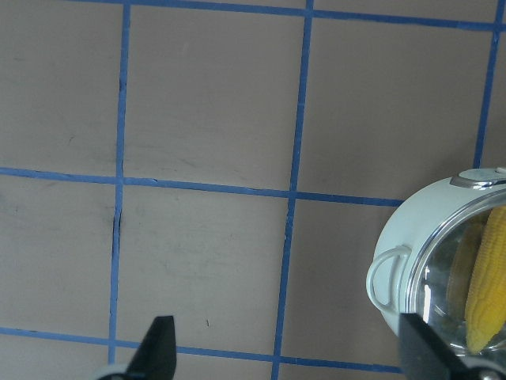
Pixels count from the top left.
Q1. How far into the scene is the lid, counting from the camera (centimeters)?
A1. 47.4 cm

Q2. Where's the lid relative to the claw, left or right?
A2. right

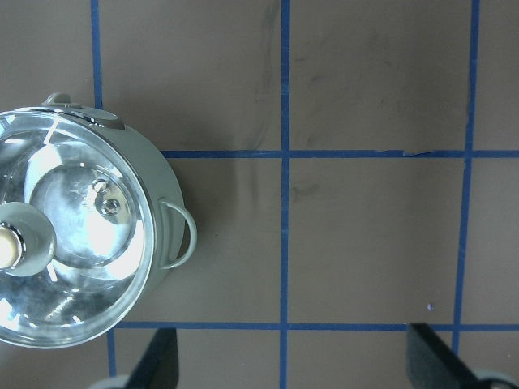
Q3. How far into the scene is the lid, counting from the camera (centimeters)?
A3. 45.8 cm

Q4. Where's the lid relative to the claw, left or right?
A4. left

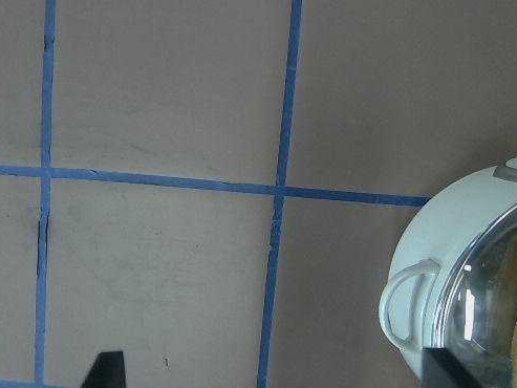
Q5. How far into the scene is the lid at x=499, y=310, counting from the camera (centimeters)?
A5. 46.5 cm

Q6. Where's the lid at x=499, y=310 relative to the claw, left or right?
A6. right

